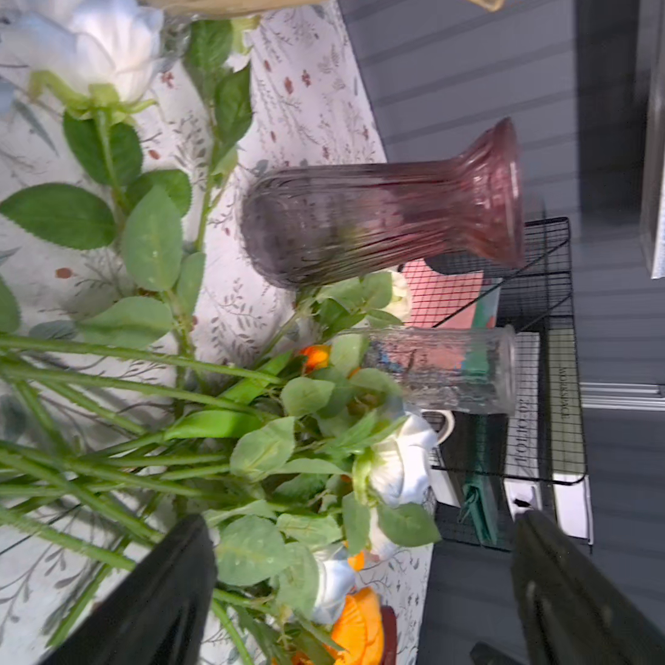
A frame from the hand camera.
Subtracting the camera distance of the purple vase from that of the white rose at pixel (82, 31), is the result negative or positive?
a. negative
b. positive
a.
Reading across the image the way English is read, which one comes later, the purple vase or the white rose at pixel (82, 31)?
a. the purple vase
b. the white rose
a.
If the purple vase tows the white rose at pixel (82, 31) behind it, which way is the pair heading in the image, right or left?
a. left
b. right
b.
